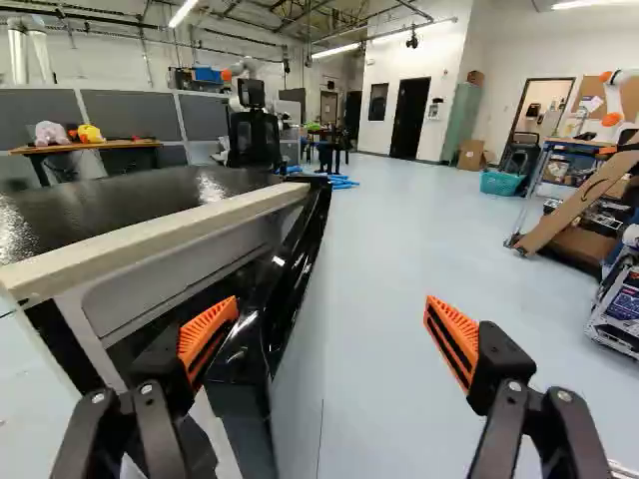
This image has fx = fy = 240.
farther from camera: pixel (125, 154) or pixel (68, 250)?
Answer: pixel (125, 154)
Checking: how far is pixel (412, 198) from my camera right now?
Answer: 3.48 m
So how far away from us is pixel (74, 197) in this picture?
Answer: 0.35 m
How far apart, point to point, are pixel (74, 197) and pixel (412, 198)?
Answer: 3.58 m
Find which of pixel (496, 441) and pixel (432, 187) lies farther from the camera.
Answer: pixel (432, 187)
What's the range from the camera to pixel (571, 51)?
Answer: 4.38 m
